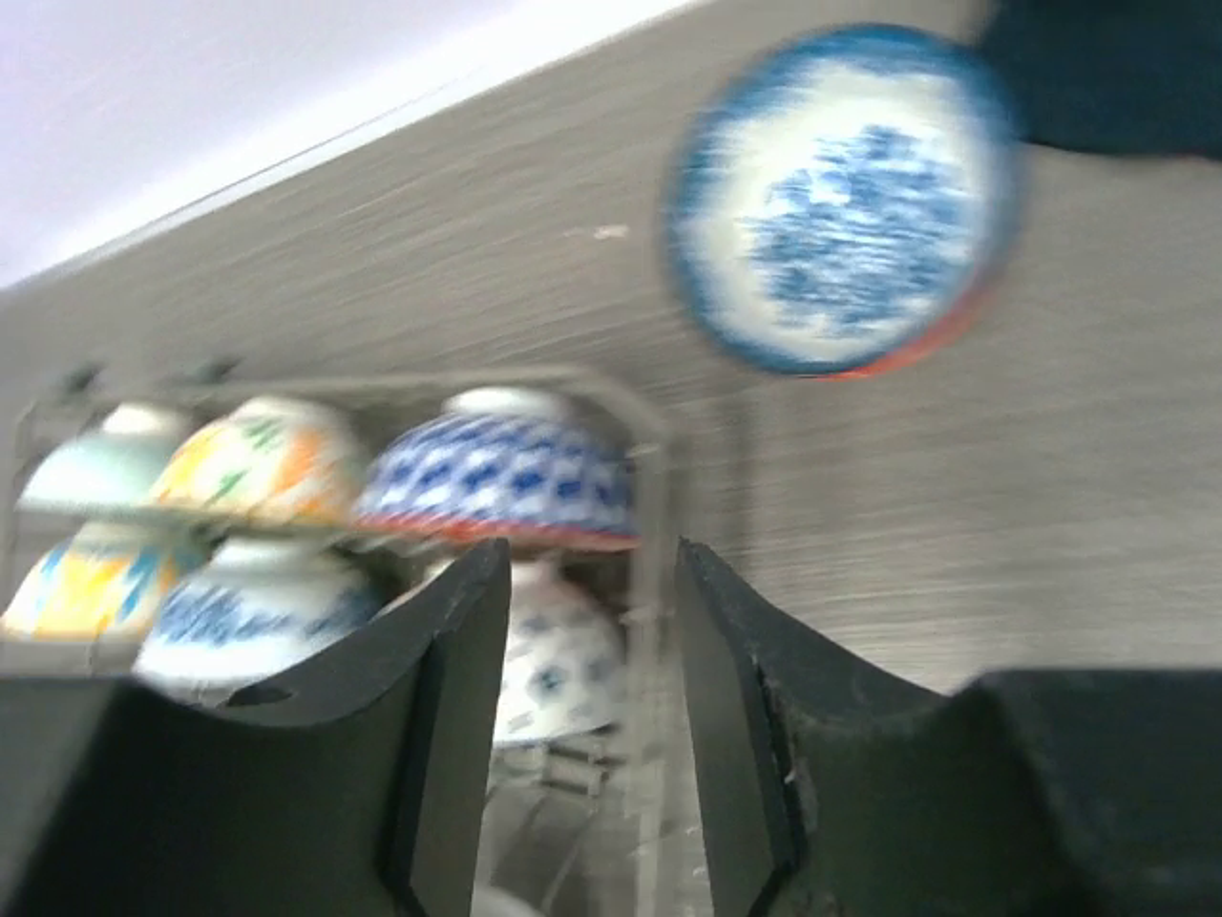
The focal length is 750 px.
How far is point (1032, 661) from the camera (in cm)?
28.0
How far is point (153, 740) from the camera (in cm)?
3.9
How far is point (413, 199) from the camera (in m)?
0.449
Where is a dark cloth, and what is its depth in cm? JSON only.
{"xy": [1114, 77], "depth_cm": 27.5}
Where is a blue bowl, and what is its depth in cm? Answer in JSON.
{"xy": [842, 211], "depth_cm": 27.4}
